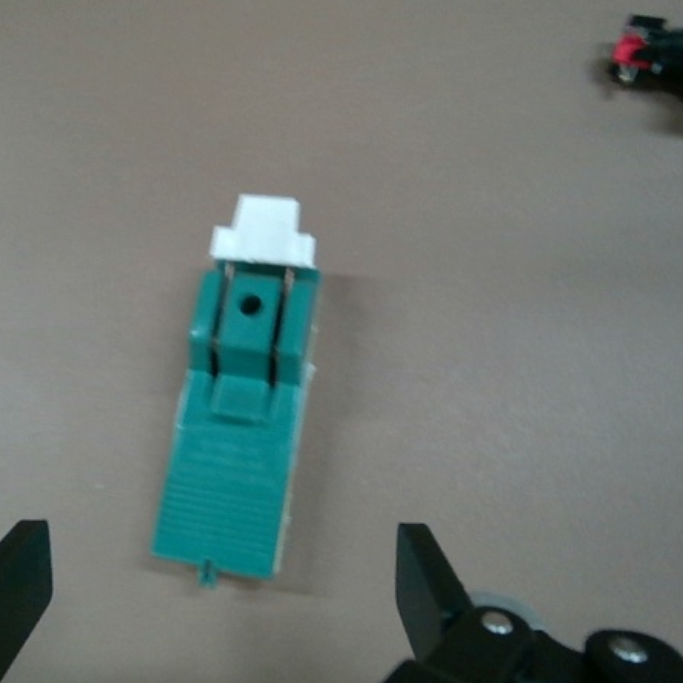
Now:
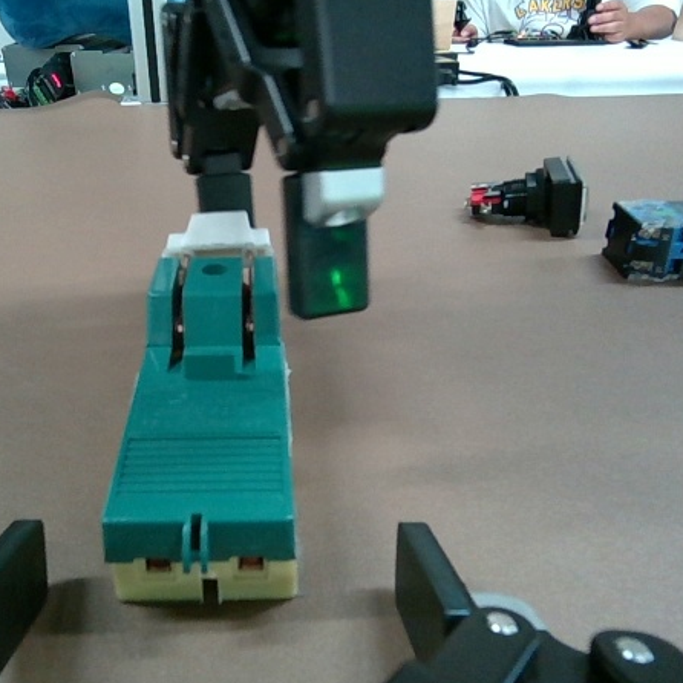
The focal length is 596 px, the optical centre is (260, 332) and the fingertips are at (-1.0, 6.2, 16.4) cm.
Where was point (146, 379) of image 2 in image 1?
[187, 409]
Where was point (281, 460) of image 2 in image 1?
[274, 522]
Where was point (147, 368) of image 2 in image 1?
[189, 395]
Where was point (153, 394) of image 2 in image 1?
[192, 432]
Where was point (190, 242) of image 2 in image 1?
[235, 251]
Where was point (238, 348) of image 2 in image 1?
[262, 382]
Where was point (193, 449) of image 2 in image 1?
[214, 499]
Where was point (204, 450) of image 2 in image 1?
[221, 502]
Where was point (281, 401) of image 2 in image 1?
[284, 457]
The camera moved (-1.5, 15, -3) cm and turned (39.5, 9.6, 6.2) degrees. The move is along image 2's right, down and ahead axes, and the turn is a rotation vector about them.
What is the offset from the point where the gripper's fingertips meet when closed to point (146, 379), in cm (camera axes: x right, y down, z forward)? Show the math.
Match in image 1: (187, 409)
Lens distortion: small
Without the rotation = (187, 409) rotated by (-39.5, -9.6, -6.2) degrees = (62, 1009)
Parallax in y = 1009 - 379 = 630 px
Pixels from centre = 1009 - 332 = 677 px
Depth = (focal length · move down - pixels from centre · move ahead) / parallax = (596 · 15 - 677 · (-3)) / 630 = (8940 - (-2031)) / 630 = 10971 / 630 = 17.4 cm
Right of the camera = (x - centre x) · depth / focal length = (146 - 260) · 17.4 / 596 = -3.3 cm
Down from the camera = (y - centre y) · depth / focal length = (379 - 332) · 17.4 / 596 = 1.4 cm
From the fingertips = (right, down, depth) - fingertips = (-3.3, 1.4, 17.4) - (-1.0, 6.2, 16.4) = (-2.3, -4.8, 1.0) cm
Would the fingertips close on that exact spot? no
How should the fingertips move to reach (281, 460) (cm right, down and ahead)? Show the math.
Match in image 1: (274, 522)
Lens distortion: small
Without the rotation = (274, 522) rotated by (-39.5, -9.6, -6.2) degrees = (212, 1265)
Parallax in y = 1265 - 460 = 805 px
Pixels from centre = 1265 - 332 = 933 px
Depth = (focal length · move down - pixels from centre · move ahead) / parallax = (596 · 15 - 933 · (-3)) / 805 = (8940 - (-2799)) / 805 = 11739 / 805 = 14.6 cm
Right of the camera = (x - centre x) · depth / focal length = (281 - 260) · 14.6 / 596 = 0.5 cm
Down from the camera = (y - centre y) · depth / focal length = (460 - 332) · 14.6 / 596 = 3.1 cm
From the fingertips = (right, down, depth) - fingertips = (0.5, 3.1, 14.6) - (-1.0, 6.2, 16.4) = (1.5, -3.1, -1.8) cm
Would the fingertips close on that exact spot? no
